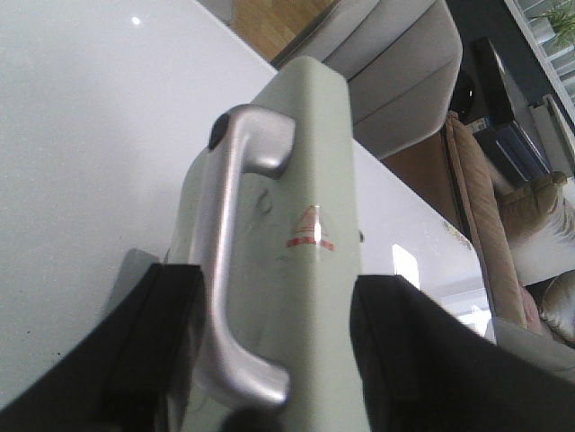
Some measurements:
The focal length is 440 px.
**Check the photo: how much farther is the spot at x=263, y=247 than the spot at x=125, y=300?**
Approx. 111 mm

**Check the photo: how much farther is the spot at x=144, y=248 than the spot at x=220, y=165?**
Approx. 210 mm

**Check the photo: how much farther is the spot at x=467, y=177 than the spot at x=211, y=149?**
Approx. 1457 mm

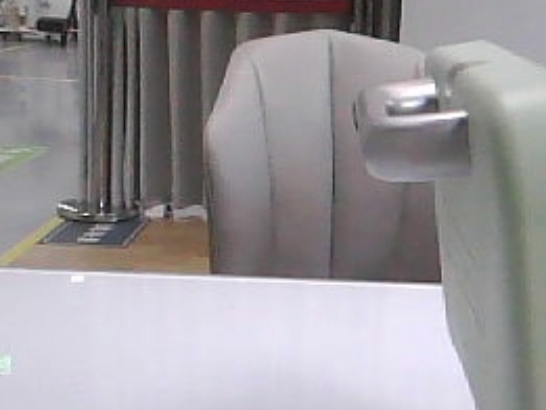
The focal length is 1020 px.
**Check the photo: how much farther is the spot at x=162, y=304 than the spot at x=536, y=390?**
Approx. 533 mm

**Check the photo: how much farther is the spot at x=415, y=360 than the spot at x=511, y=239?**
Approx. 422 mm

